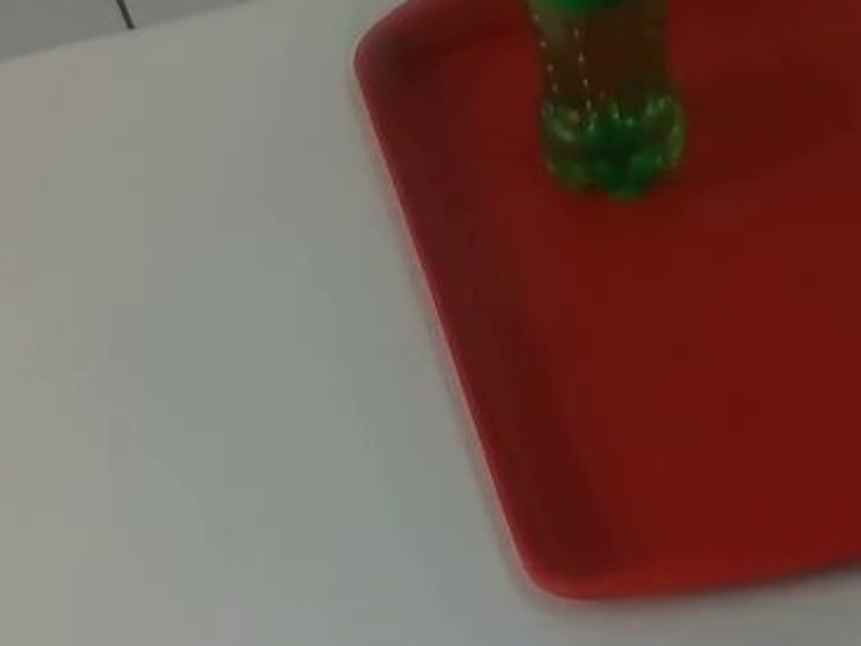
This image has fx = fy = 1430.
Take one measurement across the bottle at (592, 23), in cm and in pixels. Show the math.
Real span ≈ 4.9 cm
Endpoints: (534, 28), (664, 17)
Span in pixels = √((664 − 534)² + (28 − 17)²) = 130 px
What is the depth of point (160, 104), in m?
0.67
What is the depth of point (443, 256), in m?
0.58
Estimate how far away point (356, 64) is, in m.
0.65
